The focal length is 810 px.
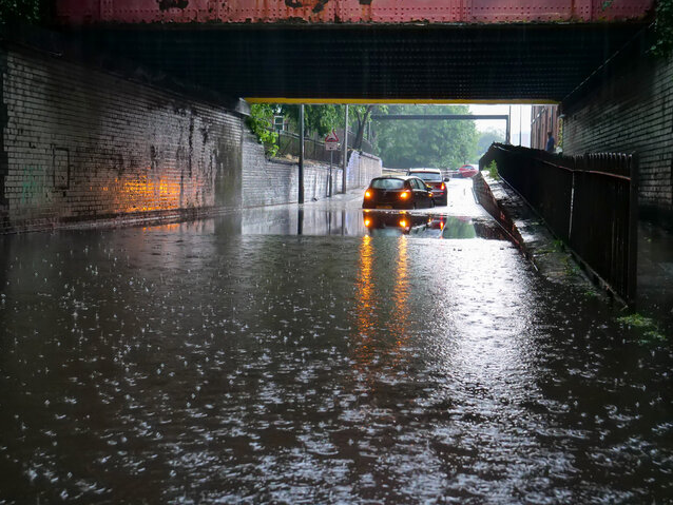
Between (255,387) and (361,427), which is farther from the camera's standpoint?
(255,387)

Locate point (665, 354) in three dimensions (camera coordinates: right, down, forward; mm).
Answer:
(2418, 753, 5946)

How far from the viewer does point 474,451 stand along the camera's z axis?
12.5 ft

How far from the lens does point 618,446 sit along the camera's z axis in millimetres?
3903

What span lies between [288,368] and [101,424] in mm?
1553

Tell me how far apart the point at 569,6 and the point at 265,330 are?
13.1 metres

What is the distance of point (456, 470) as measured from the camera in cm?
357

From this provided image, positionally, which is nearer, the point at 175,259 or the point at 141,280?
the point at 141,280

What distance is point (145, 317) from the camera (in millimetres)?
7274

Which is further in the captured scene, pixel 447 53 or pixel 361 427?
pixel 447 53

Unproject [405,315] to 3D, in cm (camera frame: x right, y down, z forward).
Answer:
(65, 59, 757)

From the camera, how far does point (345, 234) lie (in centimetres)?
1806

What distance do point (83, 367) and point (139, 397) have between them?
36.6 inches

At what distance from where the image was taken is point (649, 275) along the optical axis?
10297 mm

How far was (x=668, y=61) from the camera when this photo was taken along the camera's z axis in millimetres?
15935

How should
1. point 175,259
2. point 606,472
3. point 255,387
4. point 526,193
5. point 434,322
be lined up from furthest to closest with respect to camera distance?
point 526,193, point 175,259, point 434,322, point 255,387, point 606,472

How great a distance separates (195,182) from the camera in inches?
1076

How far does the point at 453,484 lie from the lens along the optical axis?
3.41 m

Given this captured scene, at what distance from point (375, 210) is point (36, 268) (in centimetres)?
1983

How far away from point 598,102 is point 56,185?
15.3 m

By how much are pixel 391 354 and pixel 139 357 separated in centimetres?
181

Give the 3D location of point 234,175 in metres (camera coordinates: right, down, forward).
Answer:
(-3.96, -3.00, 31.44)

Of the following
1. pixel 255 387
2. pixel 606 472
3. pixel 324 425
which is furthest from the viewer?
pixel 255 387
